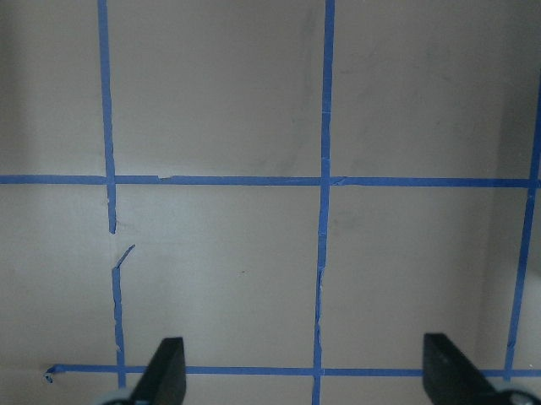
Query: Is point 466,83 less than 0.86 m away from where the picture was taken?
Result: yes
Query: Give me the range from the camera to point 35,204. Use m. Round it. Digits only.
Result: 0.46
Query: How far is point 360,329 from me, looking through this camera? Use m. Round it. Digits only.
Result: 0.49
Query: How far off is point 450,267 from point 35,204? Use m. Round it. Digits only.
Result: 0.50
Query: how far away is point 450,267 from the camera in this shot
Use m. Round it. Digits only.
Result: 0.47
Query: Give me the range from the camera to point 391,121. Use m. Round it. Digits only.
Result: 0.44
